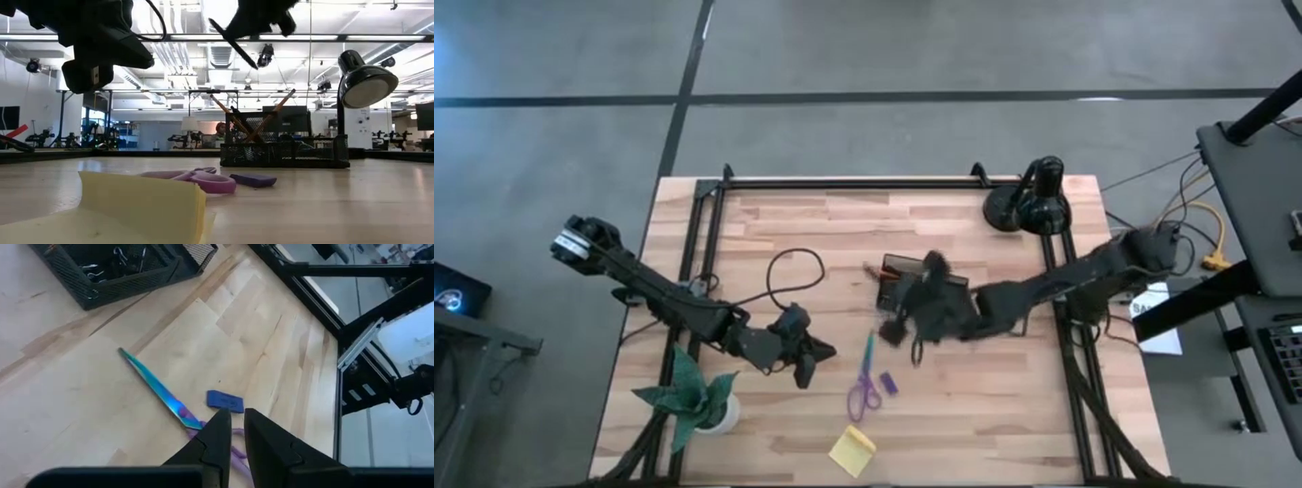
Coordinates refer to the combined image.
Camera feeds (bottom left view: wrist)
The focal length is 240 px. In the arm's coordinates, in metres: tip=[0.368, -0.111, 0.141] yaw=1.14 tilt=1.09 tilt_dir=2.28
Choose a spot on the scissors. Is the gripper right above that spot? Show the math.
Scissors: pixel (165, 396)
Spot straight below the gripper: (129, 468)
Offset right in the picture: about 0.019 m
Offset up in the picture: about 0.071 m
Picture right, in the arm's axes = (cos(yaw), sin(yaw)) = (cos(1.14), sin(1.14)) = (0.418, 0.909)
Picture up, in the arm's axes = (-sin(yaw), cos(yaw)) = (-0.909, 0.418)
Move = offset right * picture right + offset up * picture up = 0.019 * (0.418, 0.909) + 0.071 * (-0.909, 0.418) = (-0.057, 0.047) m
New position = tip + move = (0.368, -0.111) + (-0.057, 0.047) = (0.311, -0.064) m
Length of the move = sqrt((-0.057)^2 + 0.047^2) = 0.074 m
Lined up (within 0.02 m)? 0.074 >= 0.02, so no
